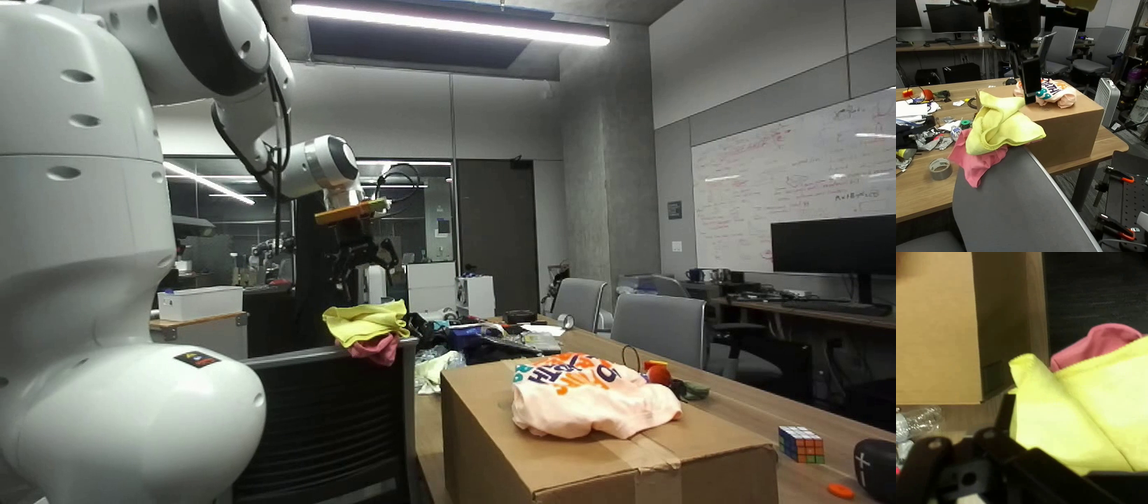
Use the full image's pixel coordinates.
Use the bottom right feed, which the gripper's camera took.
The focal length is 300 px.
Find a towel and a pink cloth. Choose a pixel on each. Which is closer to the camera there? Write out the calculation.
Towel: pixel (1118, 395), depth ≈ 22.7 cm
Pink cloth: pixel (1101, 344), depth ≈ 26.6 cm
Comparison: 22.7 < 26.6
Closer: towel
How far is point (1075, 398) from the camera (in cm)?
23.0
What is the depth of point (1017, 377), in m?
0.227
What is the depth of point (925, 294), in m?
0.384
